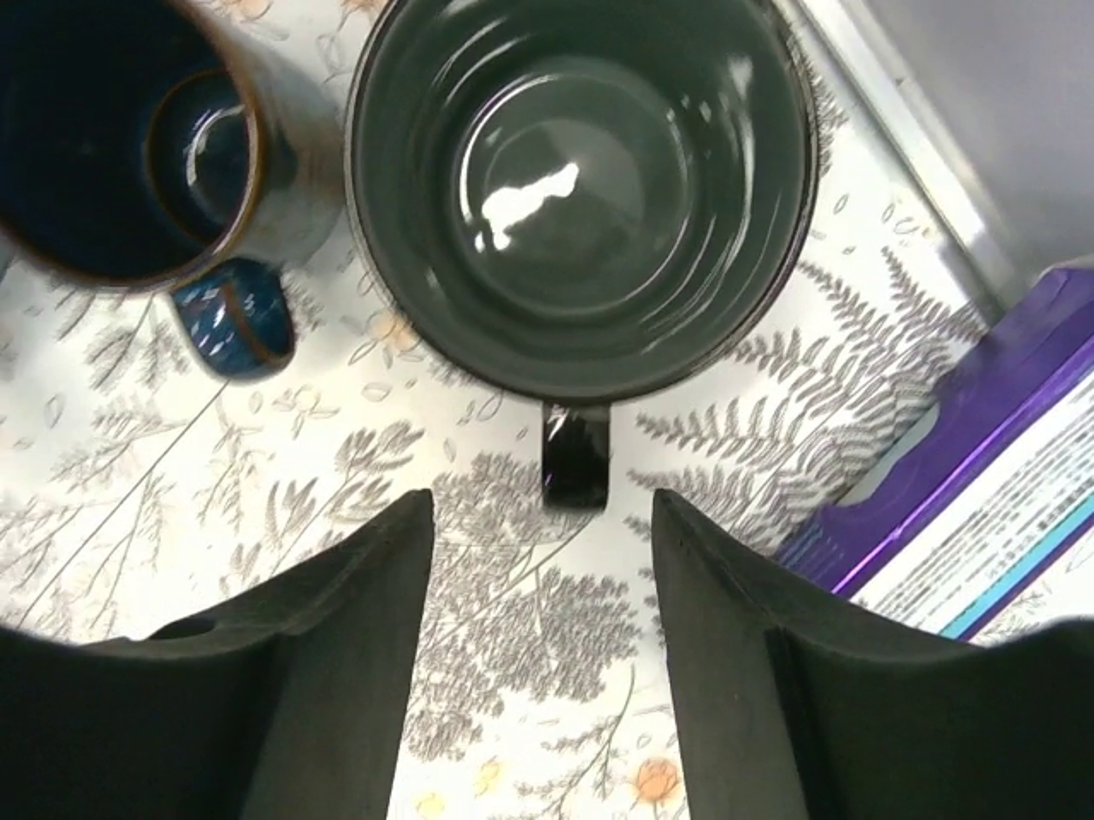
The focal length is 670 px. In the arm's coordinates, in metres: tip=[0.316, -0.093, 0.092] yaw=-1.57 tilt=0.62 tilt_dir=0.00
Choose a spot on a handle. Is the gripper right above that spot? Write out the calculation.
Handle: at (575, 434)
Going straight down, the gripper lands at: (541, 491)
Offset right in the image ≈ 0.007 m
Offset up in the image ≈ 0.015 m
Image right, in the arm's axes = (cos(yaw), sin(yaw)) = (cos(-1.57), sin(-1.57)) = (0.001, -1.000)
Image up, in the arm's axes = (-sin(yaw), cos(yaw)) = (1.000, 0.001)
Move = offset right × image right + offset up × image up = 0.007 × (0.001, -1.000) + 0.015 × (1.000, 0.001) = (0.015, -0.007) m
Goal = tip + move = (0.316, -0.093) + (0.015, -0.007) = (0.331, -0.100) m
Length of the move = √(0.015² + (-0.007)²) = 0.017 m
Lined up (within 0.02 m)? 0.017 < 0.02, so yes
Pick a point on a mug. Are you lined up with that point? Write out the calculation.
Mug: at (168, 152)
Going straight down, the gripper lands at: (541, 491)
Offset right in the image ≈ -0.108 m
Offset up in the image ≈ 0.082 m
Image right, in the arm's axes = (cos(yaw), sin(yaw)) = (cos(-1.57), sin(-1.57)) = (0.001, -1.000)
Image up, in the arm's axes = (-sin(yaw), cos(yaw)) = (1.000, 0.001)
Move = offset right × image right + offset up × image up = -0.108 × (0.001, -1.000) + 0.082 × (1.000, 0.001) = (0.082, 0.108) m
Goal = tip + move = (0.316, -0.093) + (0.082, 0.108) = (0.398, 0.015) m
Length of the move = √(0.082² + 0.108²) = 0.136 m
Lined up (within 0.02 m)? 0.136 ≥ 0.02, so no
